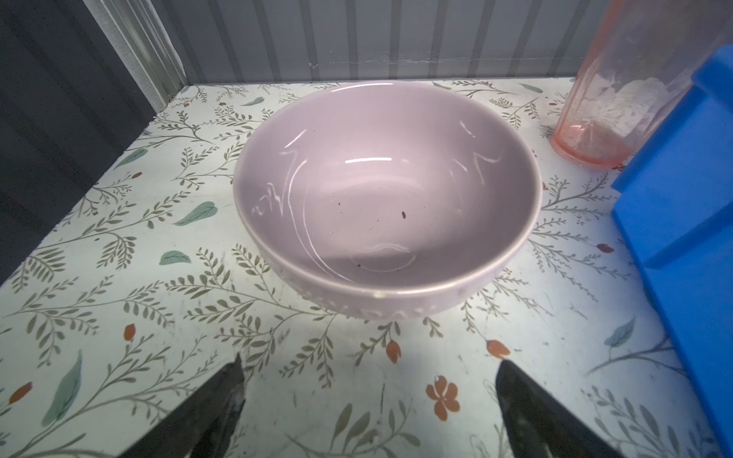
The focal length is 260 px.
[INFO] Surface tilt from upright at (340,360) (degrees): 90
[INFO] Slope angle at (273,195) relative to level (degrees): 71
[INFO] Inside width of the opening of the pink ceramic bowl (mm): 148
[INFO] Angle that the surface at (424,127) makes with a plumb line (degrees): 21
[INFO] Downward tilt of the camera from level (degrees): 52
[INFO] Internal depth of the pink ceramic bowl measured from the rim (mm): 66
